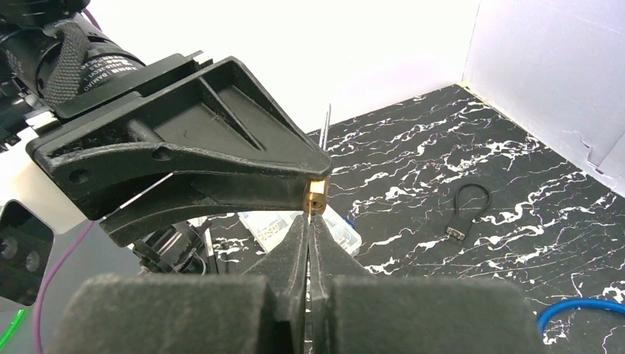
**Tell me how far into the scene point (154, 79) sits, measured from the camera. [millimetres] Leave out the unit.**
157

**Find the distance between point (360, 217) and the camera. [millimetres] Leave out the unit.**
592

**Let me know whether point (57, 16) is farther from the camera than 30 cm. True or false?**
False.

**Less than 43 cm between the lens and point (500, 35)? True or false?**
False.

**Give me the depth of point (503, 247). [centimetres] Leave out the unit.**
51.9

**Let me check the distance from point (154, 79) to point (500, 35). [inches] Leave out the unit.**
31.2

